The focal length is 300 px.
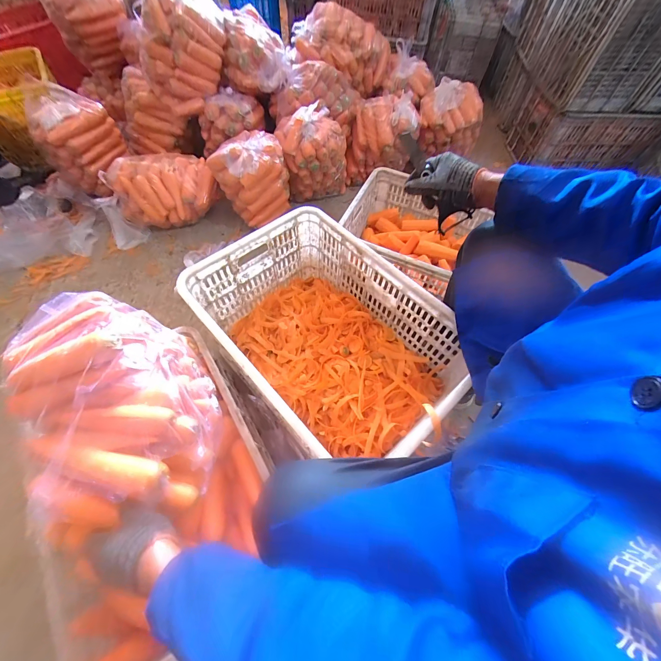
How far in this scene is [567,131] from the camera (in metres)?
1.24

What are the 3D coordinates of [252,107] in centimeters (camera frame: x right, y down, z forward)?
(-33.3, -95.7, 129.3)

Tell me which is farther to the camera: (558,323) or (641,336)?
(558,323)

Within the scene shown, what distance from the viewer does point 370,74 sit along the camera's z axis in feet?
4.71

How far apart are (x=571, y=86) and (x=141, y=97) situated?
1701 millimetres

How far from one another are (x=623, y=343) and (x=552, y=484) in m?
0.12

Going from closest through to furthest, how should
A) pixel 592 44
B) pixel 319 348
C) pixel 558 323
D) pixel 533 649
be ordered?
1. pixel 533 649
2. pixel 558 323
3. pixel 319 348
4. pixel 592 44

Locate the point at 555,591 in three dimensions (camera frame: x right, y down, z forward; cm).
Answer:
(12.6, 14.6, 16.9)

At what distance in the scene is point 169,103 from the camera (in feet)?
4.04

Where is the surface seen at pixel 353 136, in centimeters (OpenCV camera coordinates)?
(9.9, -84.3, 131.2)

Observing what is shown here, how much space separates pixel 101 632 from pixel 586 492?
65.3cm

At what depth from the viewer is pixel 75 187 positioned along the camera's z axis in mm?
1407

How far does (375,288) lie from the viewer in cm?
79.5

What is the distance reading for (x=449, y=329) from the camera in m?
0.69

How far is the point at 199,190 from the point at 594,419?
1.32m

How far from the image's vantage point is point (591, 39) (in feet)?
3.23

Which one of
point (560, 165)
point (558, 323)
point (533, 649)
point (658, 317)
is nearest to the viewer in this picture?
point (533, 649)

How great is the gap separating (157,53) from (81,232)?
0.76m

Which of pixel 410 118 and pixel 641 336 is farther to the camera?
pixel 410 118

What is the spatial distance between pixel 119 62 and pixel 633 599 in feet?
7.33

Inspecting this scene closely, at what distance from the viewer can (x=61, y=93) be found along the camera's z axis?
1.14m

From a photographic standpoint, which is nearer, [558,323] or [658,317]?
[658,317]

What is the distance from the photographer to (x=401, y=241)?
1001 millimetres
